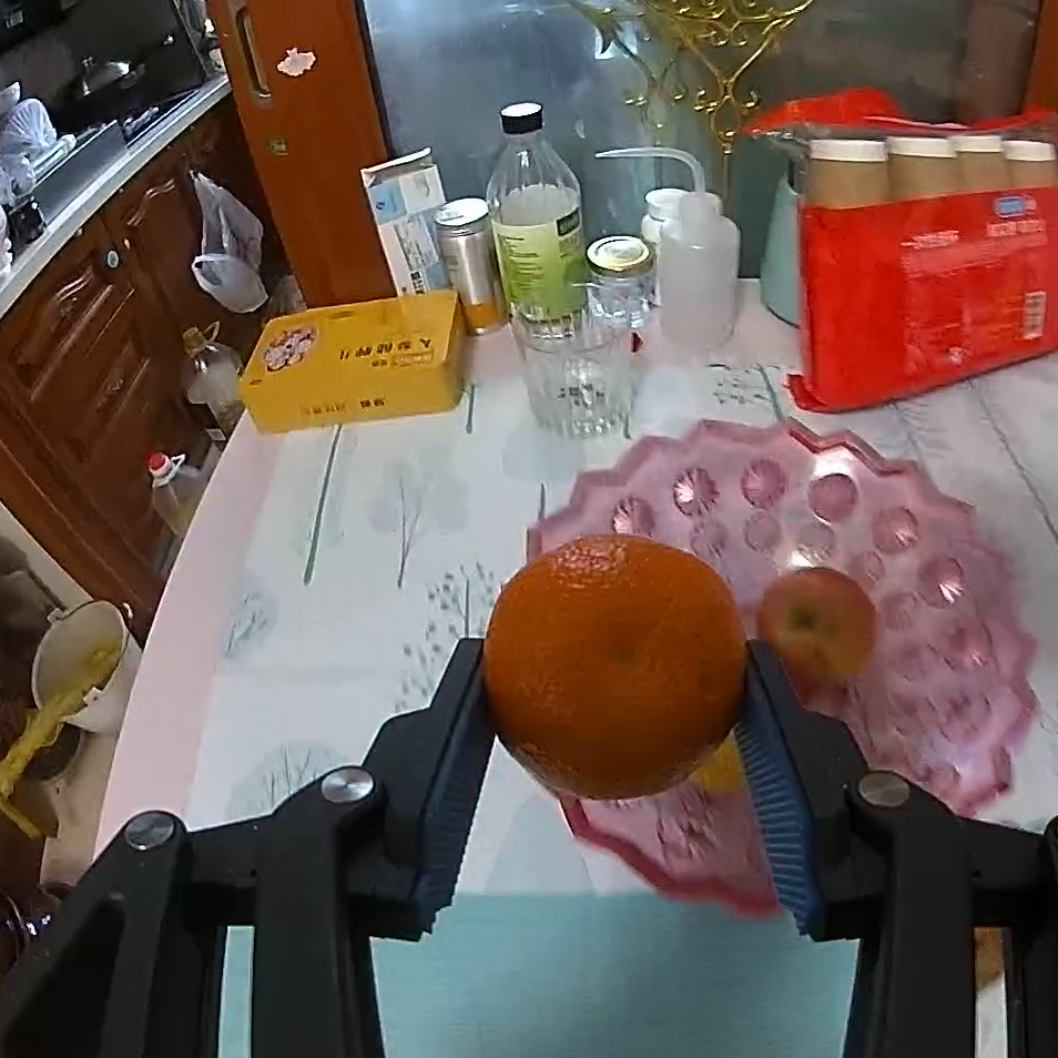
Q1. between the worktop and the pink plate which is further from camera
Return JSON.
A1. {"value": "worktop"}

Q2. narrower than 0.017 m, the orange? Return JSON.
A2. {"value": false}

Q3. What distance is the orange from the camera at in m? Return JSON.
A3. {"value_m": 0.097}

